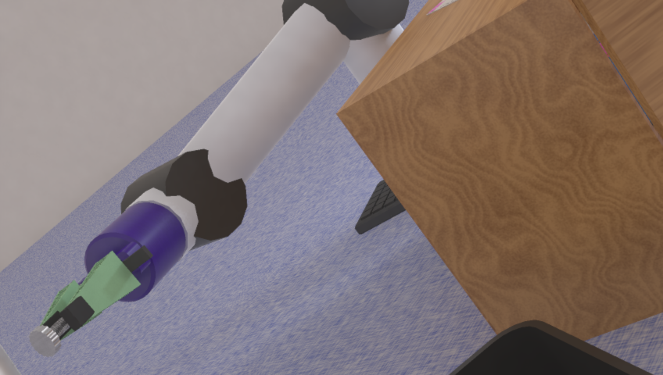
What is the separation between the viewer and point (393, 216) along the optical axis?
4.198 feet

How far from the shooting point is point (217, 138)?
96.7 cm

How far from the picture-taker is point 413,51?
73.2 centimetres

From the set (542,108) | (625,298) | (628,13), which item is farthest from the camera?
(625,298)

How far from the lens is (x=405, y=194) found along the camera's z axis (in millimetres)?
724

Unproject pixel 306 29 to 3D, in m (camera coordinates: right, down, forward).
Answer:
(-0.024, -0.152, 0.982)

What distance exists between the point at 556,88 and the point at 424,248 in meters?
0.48

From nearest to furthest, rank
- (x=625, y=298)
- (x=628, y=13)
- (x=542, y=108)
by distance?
(x=628, y=13)
(x=542, y=108)
(x=625, y=298)

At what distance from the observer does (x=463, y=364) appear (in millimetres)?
625

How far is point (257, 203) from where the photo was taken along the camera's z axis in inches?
74.73

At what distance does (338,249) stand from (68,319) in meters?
0.59

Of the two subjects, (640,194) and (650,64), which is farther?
(640,194)

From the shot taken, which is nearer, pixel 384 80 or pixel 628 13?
pixel 628 13

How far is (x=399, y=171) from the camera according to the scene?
716 mm

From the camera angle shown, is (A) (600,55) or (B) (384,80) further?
(B) (384,80)

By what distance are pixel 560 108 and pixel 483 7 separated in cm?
10.0

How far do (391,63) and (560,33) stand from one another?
0.508ft

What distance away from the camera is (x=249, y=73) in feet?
3.24

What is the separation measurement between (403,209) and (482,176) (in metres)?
0.58

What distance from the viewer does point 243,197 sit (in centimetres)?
97.6

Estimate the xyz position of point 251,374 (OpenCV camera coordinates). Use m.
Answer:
(-0.088, 0.205, 1.117)

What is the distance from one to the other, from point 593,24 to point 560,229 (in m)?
0.15

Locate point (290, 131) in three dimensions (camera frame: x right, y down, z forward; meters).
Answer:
(-0.095, -0.130, 2.372)
